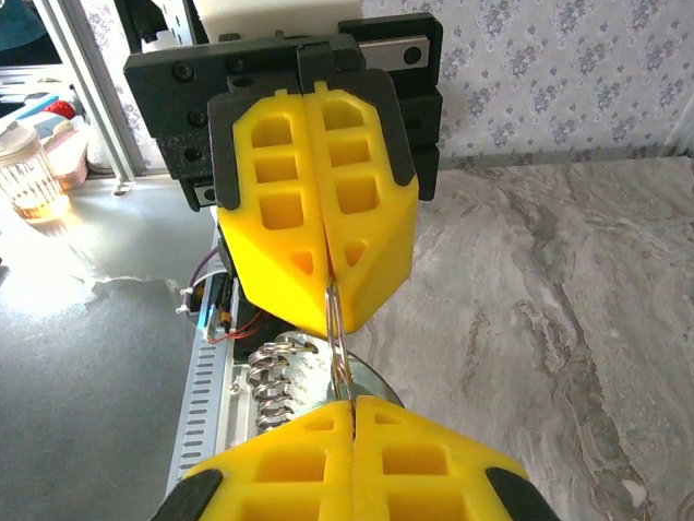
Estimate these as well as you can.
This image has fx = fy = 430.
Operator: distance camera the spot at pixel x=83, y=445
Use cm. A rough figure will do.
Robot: roughly 42 cm
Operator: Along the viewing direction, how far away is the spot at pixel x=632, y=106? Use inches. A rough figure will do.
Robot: roughly 30 in
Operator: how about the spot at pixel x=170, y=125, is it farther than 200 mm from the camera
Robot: no
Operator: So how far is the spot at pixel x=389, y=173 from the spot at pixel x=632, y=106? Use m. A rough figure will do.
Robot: roughly 0.86 m
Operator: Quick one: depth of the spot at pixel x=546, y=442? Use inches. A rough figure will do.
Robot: roughly 16 in
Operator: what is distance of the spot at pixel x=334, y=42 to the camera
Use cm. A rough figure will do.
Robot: roughly 13 cm
